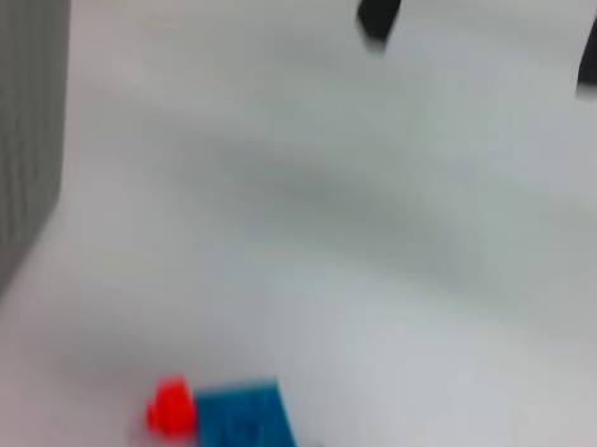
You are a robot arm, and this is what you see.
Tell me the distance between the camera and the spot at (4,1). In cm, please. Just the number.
22.4
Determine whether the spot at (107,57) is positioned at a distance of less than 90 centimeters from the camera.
Yes
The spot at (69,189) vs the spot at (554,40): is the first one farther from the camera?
No
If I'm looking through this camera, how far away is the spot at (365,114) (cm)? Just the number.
44.4
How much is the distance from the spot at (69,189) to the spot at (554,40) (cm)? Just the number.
38.0
